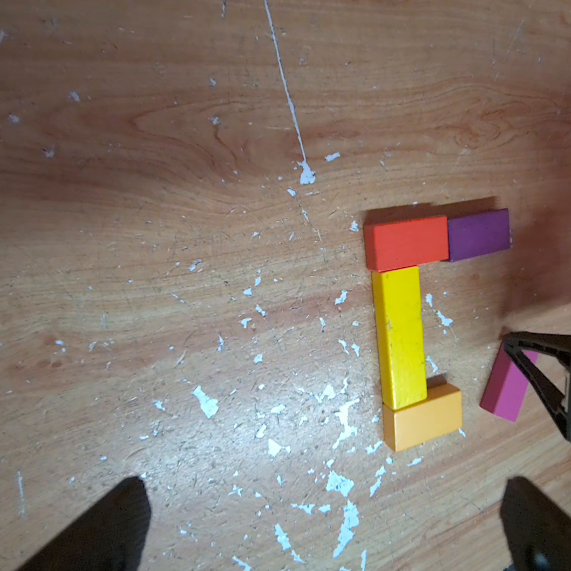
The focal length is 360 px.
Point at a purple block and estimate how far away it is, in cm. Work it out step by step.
Pixel: (477, 233)
Edges: (474, 215), (481, 255)
Apparent span = √((481 - 474)² + (255 - 215)²) = 41 px
Real span ≈ 2.8 cm
Depth = focal length × real span / apparent span = 360 × 2.8 / 41 = 24.6 cm
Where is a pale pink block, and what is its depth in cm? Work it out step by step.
Pixel: (506, 386)
Edges: (497, 416), (514, 364)
Apparent span = √((514 - 497)² + (416 - 364)²) = 55 px
Real span ≈ 4.1 cm
Depth = focal length × real span / apparent span = 360 × 4.1 / 55 = 26.8 cm
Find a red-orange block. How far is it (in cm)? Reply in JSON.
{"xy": [401, 244], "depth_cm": 23.8}
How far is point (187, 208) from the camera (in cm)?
19.6
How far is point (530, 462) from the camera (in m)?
0.34
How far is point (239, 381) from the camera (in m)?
0.22
